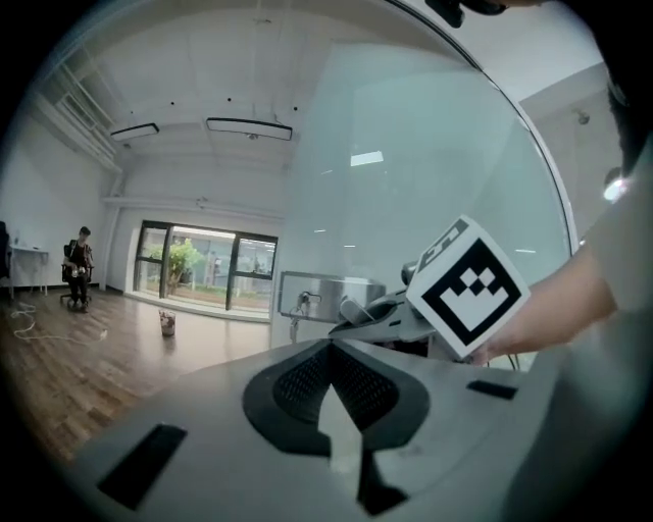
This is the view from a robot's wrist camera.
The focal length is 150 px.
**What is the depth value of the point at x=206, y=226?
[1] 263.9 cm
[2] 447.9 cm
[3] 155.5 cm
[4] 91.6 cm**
1

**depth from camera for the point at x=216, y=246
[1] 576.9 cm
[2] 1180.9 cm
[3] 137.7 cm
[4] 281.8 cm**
4

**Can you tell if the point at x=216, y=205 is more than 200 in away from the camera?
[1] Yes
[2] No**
2

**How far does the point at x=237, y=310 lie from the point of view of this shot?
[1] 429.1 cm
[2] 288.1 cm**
2

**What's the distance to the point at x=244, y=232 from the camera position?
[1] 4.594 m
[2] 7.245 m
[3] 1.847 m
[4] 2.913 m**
4

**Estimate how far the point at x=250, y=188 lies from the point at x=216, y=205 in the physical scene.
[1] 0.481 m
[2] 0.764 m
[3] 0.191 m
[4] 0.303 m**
2

